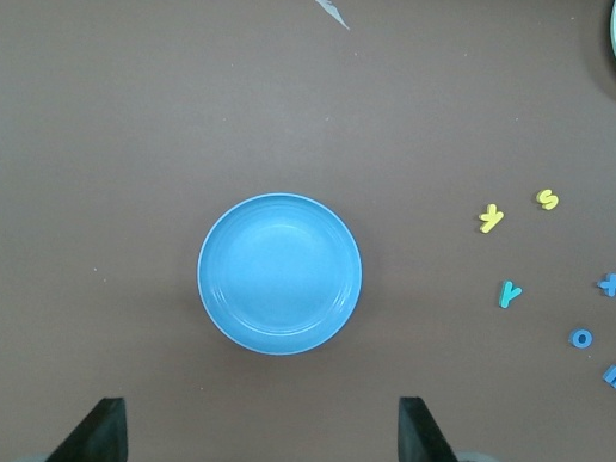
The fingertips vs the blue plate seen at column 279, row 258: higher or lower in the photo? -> In the photo, the fingertips appear lower than the blue plate seen at column 279, row 258.
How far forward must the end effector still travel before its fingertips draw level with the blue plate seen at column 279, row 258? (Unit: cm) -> Roughly 40.9 cm ahead of the tips.
